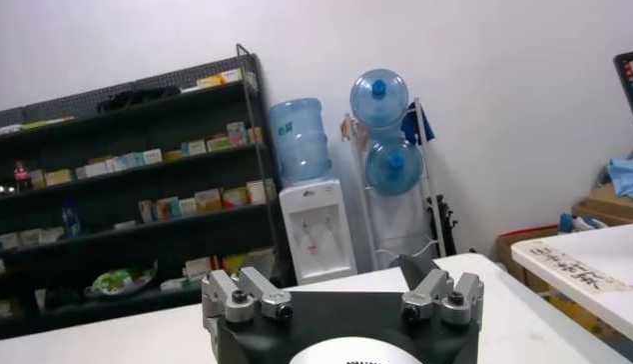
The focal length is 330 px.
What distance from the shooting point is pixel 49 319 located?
5.959 feet

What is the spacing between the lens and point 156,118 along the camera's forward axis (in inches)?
75.79

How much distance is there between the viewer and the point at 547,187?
184.9 centimetres

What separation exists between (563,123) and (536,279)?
90.6 cm

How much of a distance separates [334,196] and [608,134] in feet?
5.254

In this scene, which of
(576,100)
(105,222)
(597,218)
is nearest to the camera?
(597,218)

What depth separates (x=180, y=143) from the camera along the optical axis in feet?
6.450

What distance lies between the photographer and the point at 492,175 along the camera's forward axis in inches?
73.51

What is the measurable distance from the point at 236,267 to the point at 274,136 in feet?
2.581

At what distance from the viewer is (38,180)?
73.54 inches

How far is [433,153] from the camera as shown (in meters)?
1.881

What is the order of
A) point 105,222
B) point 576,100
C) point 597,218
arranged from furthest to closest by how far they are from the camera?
point 105,222, point 576,100, point 597,218

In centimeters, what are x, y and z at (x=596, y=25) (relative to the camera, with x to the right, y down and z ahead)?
(151.8, -84.6, 174.3)

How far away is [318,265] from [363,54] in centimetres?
119.0

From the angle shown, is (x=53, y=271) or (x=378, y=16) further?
(x=53, y=271)

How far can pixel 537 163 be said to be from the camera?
1840 millimetres

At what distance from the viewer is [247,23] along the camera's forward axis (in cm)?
189.2

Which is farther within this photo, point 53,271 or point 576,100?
point 53,271

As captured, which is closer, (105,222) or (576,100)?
(576,100)

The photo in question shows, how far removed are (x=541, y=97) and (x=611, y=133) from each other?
437mm

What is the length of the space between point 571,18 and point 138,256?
2847mm

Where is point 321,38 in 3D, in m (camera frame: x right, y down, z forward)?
(0.031, -0.818, 1.868)

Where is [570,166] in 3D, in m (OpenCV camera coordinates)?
(1.448, -0.088, 1.827)
